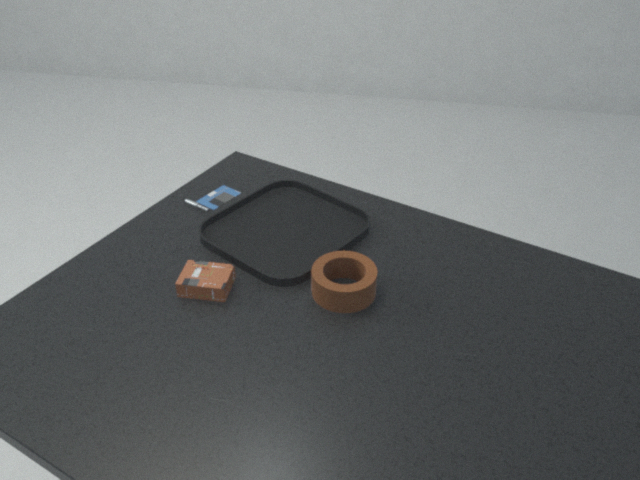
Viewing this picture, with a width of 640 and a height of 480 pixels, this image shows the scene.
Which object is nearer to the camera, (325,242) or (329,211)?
(325,242)

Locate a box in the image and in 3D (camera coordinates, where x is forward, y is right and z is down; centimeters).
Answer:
(205, 281), at (110.7, -20.1, 7.3)

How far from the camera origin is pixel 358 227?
1.291 m

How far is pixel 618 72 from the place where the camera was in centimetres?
370.4

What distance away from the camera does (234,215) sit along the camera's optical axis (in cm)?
132.5

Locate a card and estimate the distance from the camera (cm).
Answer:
[218, 197], 138.6 cm

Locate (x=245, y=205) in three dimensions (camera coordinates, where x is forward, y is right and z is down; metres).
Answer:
(1.357, -0.160, -0.074)

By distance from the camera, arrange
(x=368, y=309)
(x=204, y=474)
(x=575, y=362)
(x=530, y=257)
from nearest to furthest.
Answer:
(x=204, y=474) < (x=575, y=362) < (x=368, y=309) < (x=530, y=257)

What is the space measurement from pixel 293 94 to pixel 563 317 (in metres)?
3.241

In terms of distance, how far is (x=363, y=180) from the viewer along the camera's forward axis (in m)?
3.209

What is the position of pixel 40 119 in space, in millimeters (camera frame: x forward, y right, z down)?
(3775, -1671, -721)

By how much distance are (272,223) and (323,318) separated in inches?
11.78

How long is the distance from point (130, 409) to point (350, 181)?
238.3 cm

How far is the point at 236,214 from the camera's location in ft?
4.359

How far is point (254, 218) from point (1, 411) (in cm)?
59.3

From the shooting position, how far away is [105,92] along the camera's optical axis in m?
4.102

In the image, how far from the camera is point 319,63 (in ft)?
13.078

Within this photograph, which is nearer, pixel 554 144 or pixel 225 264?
pixel 225 264

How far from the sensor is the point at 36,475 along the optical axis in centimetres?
184.7
